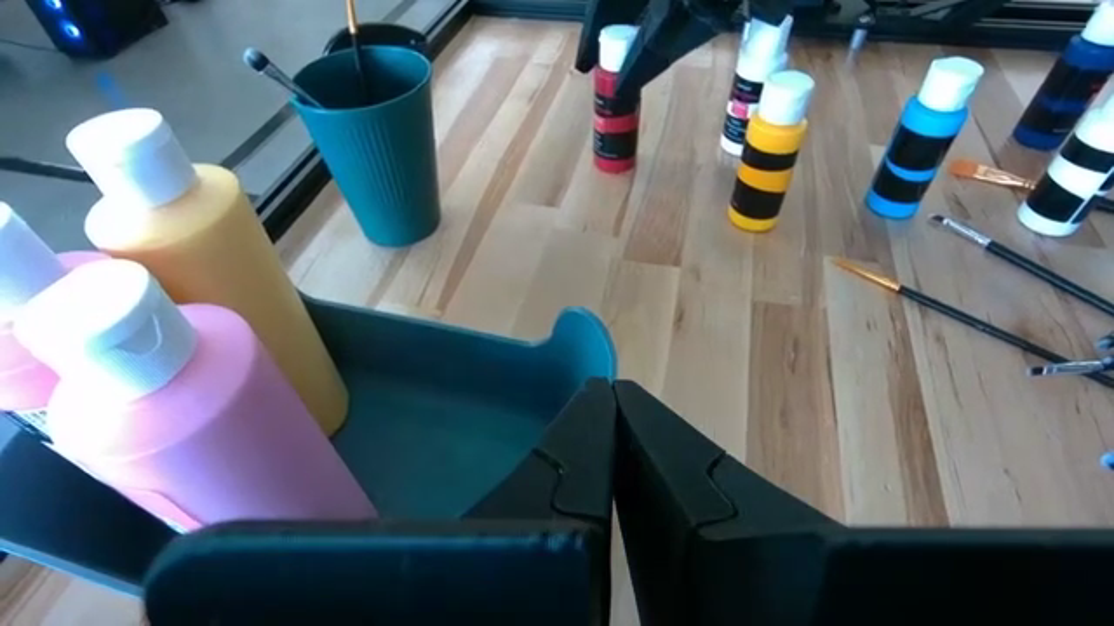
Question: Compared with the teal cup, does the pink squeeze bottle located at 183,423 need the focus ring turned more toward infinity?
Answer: no

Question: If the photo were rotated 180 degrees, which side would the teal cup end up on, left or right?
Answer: right

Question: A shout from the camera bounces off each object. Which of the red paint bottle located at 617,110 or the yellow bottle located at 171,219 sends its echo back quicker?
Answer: the yellow bottle

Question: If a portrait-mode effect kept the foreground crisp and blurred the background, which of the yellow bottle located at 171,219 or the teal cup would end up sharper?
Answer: the yellow bottle

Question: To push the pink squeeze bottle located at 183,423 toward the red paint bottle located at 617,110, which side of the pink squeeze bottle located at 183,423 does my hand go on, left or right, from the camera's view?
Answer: left

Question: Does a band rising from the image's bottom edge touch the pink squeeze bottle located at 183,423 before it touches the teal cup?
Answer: yes

